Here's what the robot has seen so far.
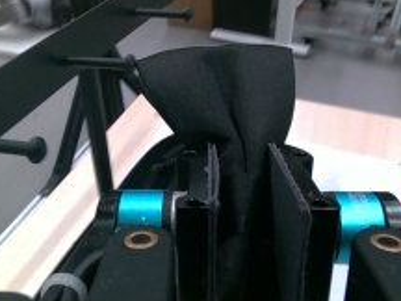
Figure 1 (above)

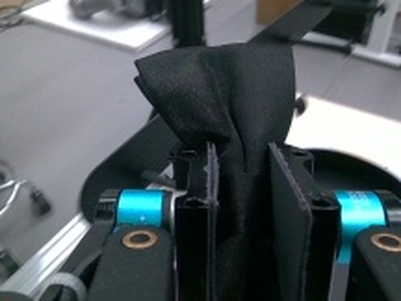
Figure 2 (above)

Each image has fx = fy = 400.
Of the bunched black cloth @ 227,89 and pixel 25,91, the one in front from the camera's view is the bunched black cloth @ 227,89.
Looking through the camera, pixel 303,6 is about 24.1cm away.
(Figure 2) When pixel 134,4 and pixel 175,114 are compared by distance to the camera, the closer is pixel 175,114.
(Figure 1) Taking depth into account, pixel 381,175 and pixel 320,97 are 131.0cm apart.
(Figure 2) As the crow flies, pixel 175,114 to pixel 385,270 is 5.8cm.
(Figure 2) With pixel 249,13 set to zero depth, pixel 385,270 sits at -221.9cm.
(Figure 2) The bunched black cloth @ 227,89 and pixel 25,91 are 179.0cm apart.
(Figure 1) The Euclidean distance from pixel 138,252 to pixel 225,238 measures 3.2cm.
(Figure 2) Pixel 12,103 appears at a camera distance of 165.8cm.
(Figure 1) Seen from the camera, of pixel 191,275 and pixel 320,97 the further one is pixel 320,97.
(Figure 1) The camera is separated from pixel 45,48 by 18.5cm.
